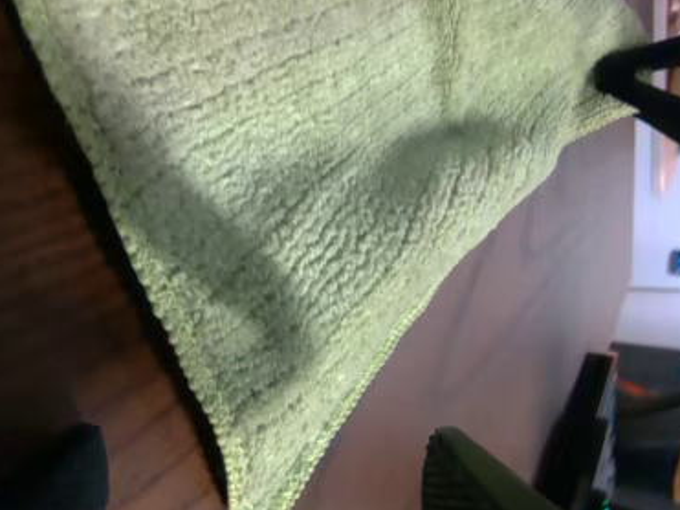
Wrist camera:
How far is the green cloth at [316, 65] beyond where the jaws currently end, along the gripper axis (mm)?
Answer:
About 68 mm.
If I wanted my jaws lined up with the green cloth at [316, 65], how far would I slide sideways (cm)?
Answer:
Right by 1.4 cm.
